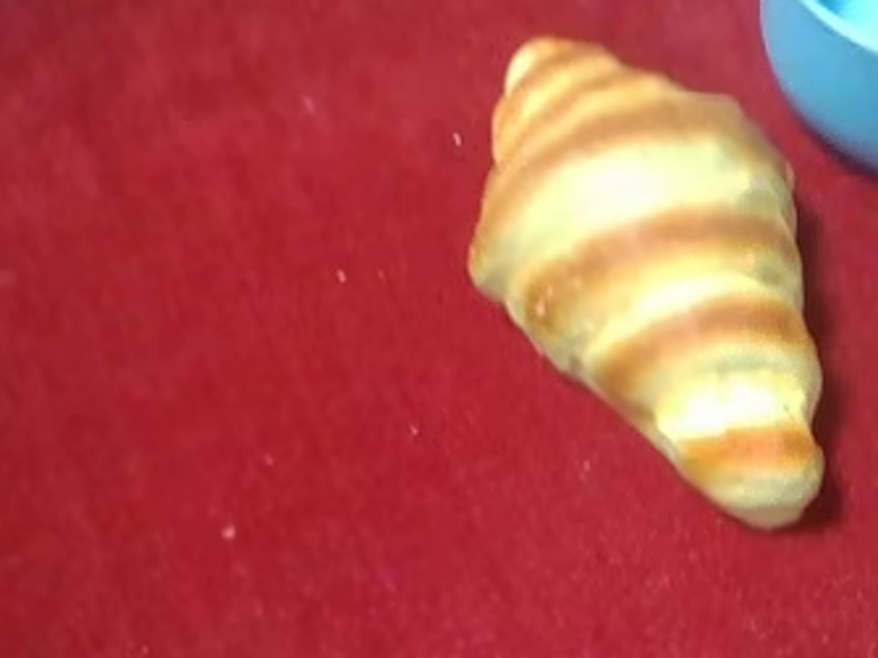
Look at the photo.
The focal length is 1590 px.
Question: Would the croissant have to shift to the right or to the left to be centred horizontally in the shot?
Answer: left

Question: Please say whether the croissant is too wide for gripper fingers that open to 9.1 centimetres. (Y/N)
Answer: N.

